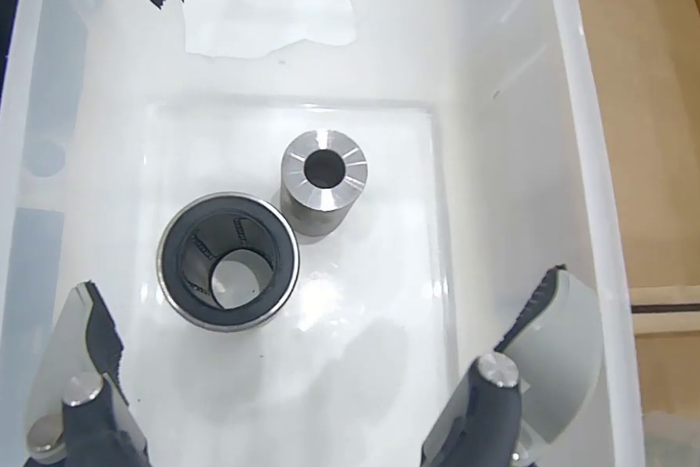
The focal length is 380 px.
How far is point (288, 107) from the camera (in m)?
0.222
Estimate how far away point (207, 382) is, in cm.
19.4
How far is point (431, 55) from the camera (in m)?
0.187
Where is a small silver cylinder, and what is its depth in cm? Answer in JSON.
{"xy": [324, 177], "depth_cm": 17.1}
